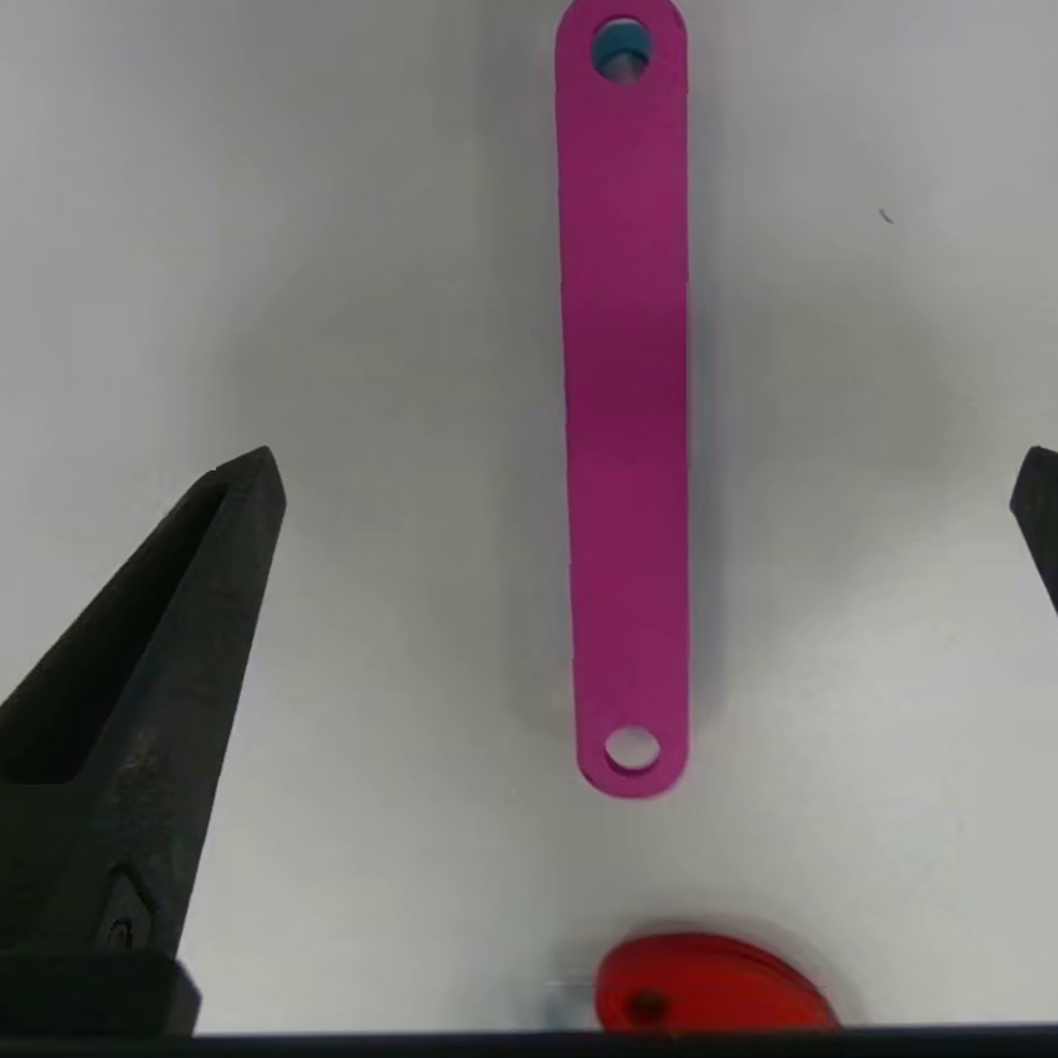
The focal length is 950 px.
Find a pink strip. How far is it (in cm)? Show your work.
Position in the image: (622, 119)
Edges: (565, 399), (686, 398)
Span in the image = √((686 − 565)² + (399 − 398)²) = 121 px
True span ≈ 1.9 cm
Distance from the camera = focal length × true span / span in the image = 950 × 1.9 / 121 = 14.9 cm
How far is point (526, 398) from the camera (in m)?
0.17
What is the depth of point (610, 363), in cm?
14.6
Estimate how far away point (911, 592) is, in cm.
16.9
